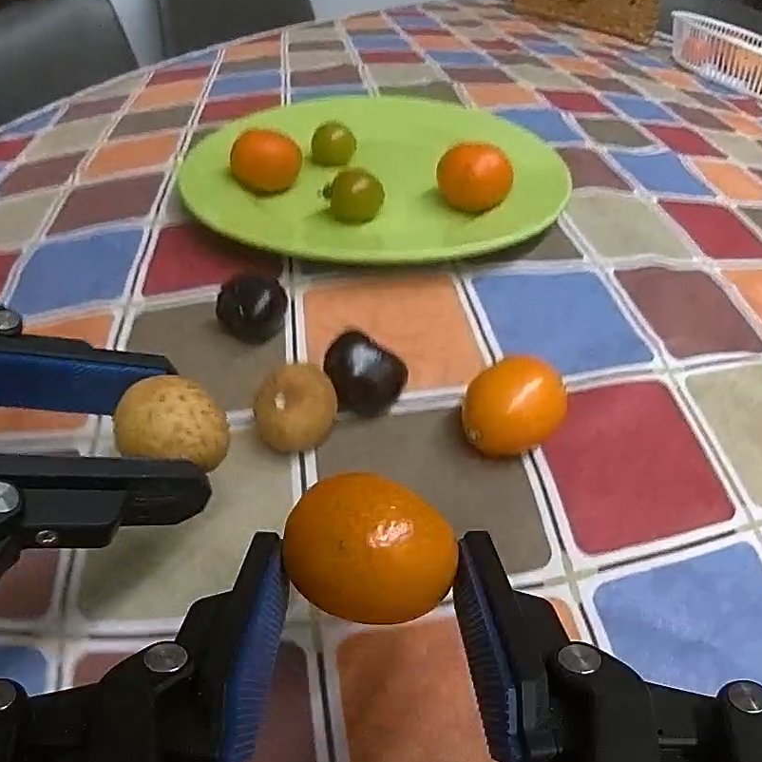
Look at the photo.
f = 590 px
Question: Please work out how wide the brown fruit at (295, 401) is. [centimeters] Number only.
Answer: 2.6

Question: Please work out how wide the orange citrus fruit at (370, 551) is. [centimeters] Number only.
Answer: 3.4

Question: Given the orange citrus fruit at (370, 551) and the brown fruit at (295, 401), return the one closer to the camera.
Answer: orange citrus fruit

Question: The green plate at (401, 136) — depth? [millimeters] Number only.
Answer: 364

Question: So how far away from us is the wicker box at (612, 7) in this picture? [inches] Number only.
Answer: 29.7

